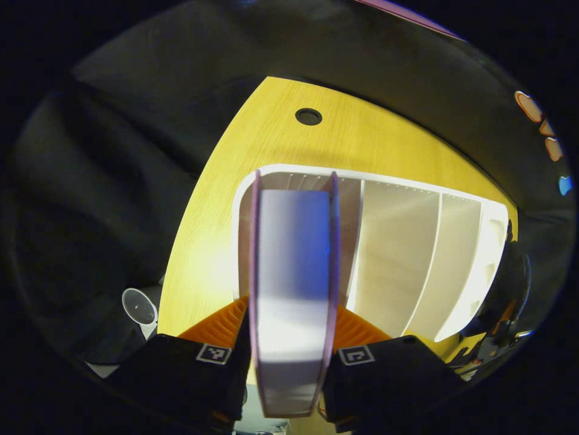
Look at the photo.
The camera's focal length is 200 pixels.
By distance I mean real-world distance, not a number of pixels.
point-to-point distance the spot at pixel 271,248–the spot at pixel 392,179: 4.4 inches
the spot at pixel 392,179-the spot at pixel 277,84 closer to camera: The spot at pixel 392,179
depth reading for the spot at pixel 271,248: 3.6 inches
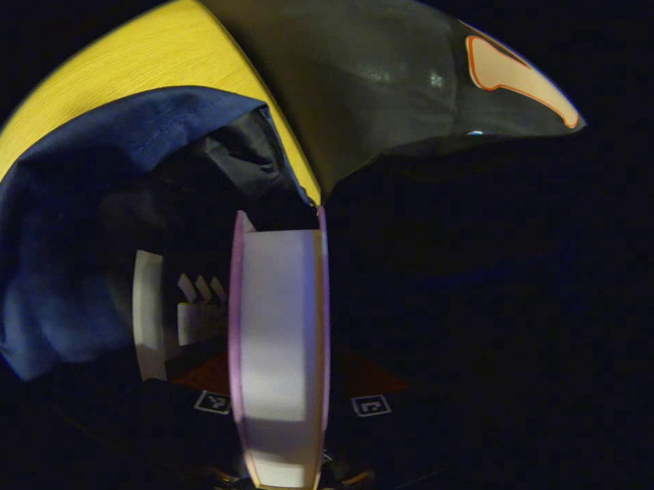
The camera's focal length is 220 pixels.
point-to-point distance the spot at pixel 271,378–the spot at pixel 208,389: 1.4 inches
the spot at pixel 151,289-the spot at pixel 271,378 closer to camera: The spot at pixel 271,378
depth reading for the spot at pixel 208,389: 2.5 inches
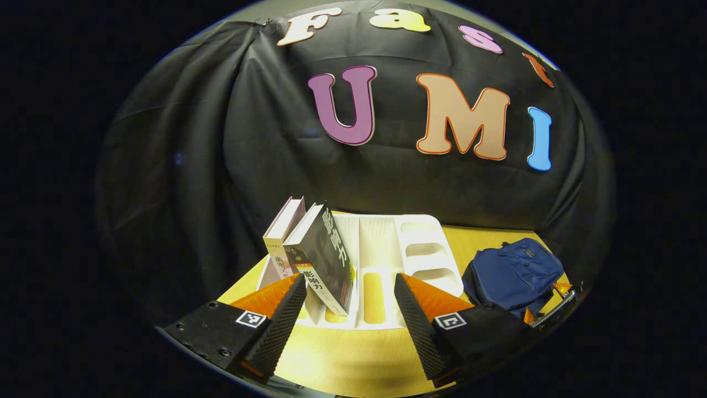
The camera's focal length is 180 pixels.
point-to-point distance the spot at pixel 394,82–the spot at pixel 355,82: 4.6 inches
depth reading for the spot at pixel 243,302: 3.1 inches
